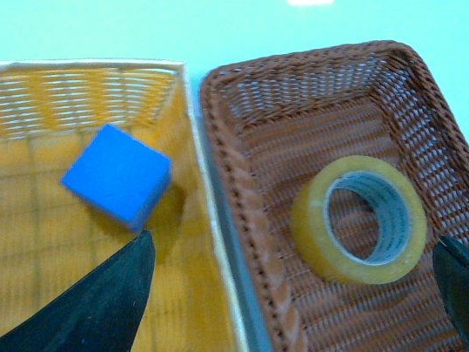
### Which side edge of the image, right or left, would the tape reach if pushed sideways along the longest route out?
Left.

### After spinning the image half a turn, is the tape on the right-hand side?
No.

